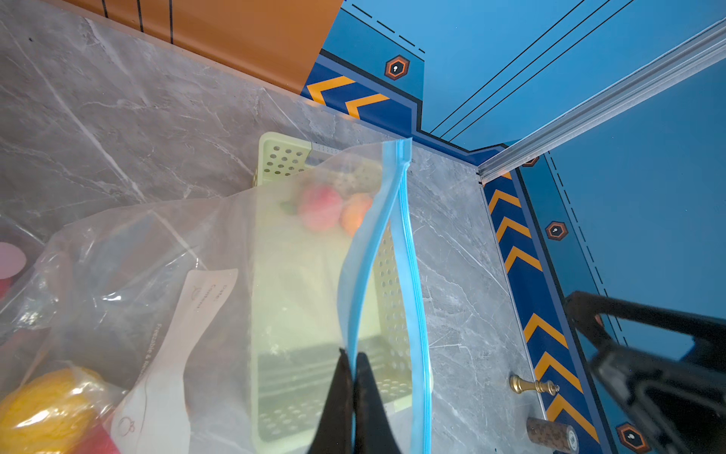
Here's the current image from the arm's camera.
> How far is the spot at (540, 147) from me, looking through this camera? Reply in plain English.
From the look of it, the spot at (540, 147) is 0.662 meters from the camera.
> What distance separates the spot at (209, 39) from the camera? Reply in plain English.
The distance from the camera to the spot at (209, 39) is 0.386 meters.
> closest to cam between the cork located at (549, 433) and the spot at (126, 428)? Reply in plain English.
Of the cork located at (549, 433) and the spot at (126, 428), the shallower in depth is the spot at (126, 428).
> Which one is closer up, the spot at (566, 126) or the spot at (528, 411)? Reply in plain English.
Between the spot at (566, 126) and the spot at (528, 411), the one more in the foreground is the spot at (528, 411).
